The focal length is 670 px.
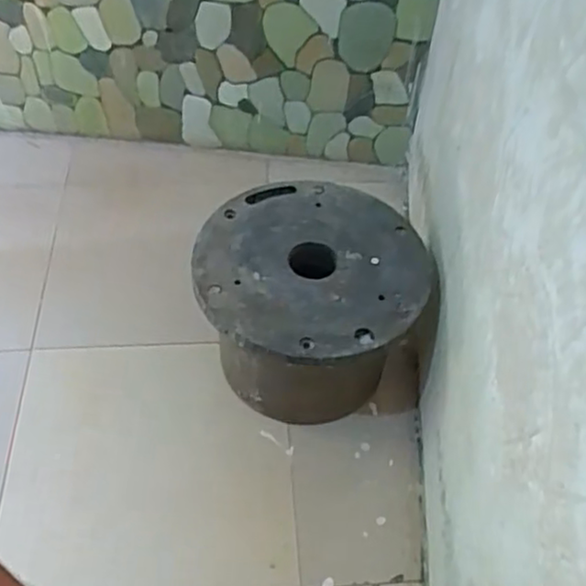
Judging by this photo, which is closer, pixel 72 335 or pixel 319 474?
pixel 319 474

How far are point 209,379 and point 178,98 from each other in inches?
36.70

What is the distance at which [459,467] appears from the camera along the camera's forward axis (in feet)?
3.793

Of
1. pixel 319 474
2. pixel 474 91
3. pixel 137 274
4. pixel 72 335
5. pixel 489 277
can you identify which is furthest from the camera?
pixel 137 274

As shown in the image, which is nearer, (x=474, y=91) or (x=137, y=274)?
(x=474, y=91)

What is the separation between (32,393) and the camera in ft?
5.313

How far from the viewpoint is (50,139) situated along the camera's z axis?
217.3 centimetres

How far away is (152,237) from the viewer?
1.973 meters

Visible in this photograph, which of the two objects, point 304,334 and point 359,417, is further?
point 359,417

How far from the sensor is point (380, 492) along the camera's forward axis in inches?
56.64

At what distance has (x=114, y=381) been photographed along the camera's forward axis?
5.398ft

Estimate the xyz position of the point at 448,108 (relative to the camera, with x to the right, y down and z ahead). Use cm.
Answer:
(33.7, -39.9, 145.0)

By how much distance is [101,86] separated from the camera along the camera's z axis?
2.032 m

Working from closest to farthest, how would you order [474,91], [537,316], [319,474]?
[537,316] < [474,91] < [319,474]

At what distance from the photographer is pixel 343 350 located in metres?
1.268

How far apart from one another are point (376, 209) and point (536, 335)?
76.4 cm

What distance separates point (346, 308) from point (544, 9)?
641mm

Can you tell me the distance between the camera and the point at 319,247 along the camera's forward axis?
1438mm

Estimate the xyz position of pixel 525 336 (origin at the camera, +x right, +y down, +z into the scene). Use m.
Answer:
(0.305, 0.057, 0.877)

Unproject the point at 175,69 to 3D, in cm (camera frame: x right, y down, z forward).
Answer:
(-34.5, -65.9, 199.5)

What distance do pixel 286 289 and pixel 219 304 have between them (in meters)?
0.137

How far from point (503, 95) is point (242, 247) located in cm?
61.8

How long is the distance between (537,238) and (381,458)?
0.780 m
